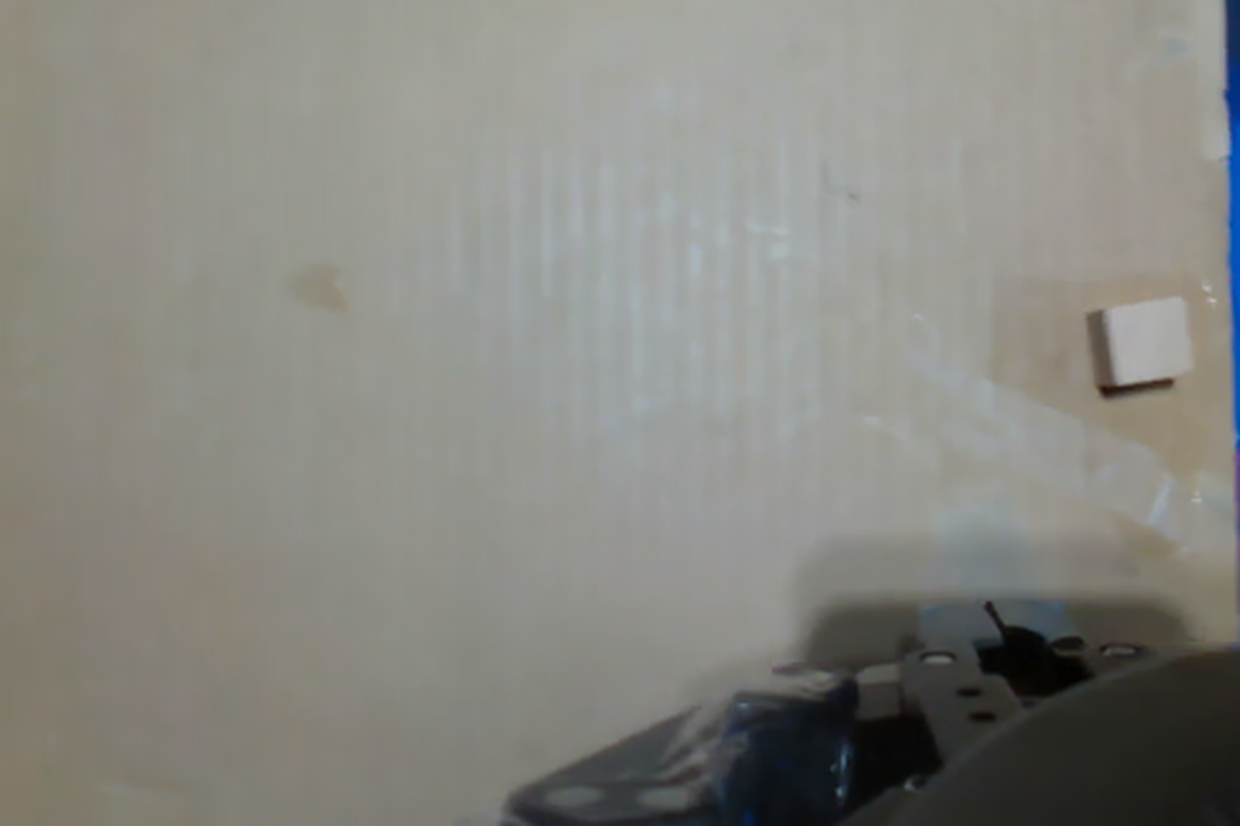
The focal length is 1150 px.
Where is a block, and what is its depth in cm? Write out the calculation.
Pixel: (1139, 331)
Edges: (1092, 351), (1188, 335)
Size in pixels = √((1188 - 1092)² + (351 - 335)²) = 97 px
Actual size ≈ 2.3 cm
Depth = focal length × actual size / size in pixels = 1150 × 2.3 / 97 = 27.3 cm
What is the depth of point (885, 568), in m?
0.30
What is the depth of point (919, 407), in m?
0.30
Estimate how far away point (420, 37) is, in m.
0.31
